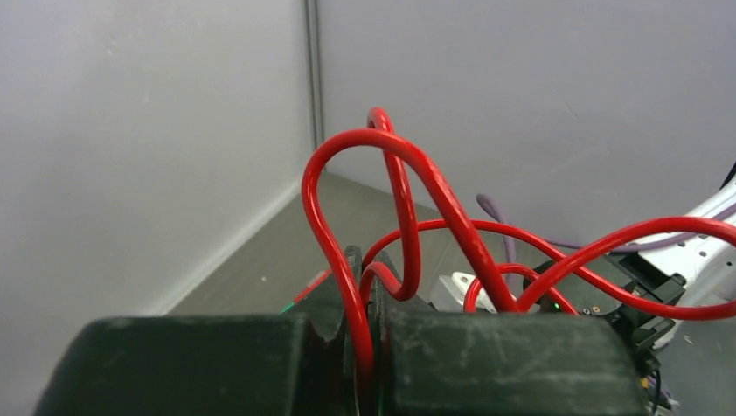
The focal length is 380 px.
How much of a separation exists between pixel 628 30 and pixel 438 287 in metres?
0.58

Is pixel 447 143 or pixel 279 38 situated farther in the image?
pixel 447 143

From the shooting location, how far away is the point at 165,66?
0.60 metres

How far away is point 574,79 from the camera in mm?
687

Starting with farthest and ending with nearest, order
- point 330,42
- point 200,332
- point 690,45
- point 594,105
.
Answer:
1. point 330,42
2. point 594,105
3. point 690,45
4. point 200,332

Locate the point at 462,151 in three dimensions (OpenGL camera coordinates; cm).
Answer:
(21.9, 13.0, -87.3)

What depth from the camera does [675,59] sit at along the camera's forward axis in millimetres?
605

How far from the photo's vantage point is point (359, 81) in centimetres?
89.7

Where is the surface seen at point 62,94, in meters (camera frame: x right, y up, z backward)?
(-0.393, 0.146, -0.482)

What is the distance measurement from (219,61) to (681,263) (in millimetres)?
731

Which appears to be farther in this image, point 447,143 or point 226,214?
point 447,143

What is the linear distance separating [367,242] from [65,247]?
1.842ft

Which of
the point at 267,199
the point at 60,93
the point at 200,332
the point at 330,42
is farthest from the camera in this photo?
the point at 267,199

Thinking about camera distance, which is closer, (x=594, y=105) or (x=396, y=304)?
(x=396, y=304)

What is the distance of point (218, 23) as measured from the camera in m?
0.65

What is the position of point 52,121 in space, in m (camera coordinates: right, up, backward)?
(-0.405, 0.111, -0.481)

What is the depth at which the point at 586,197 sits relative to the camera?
0.80 metres

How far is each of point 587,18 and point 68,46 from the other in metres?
0.77

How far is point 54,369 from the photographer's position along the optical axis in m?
0.58

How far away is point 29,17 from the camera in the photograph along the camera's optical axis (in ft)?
1.41

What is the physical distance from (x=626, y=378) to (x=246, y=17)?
0.81m

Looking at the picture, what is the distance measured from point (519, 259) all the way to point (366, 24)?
0.62 metres

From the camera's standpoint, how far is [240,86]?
74.8 centimetres
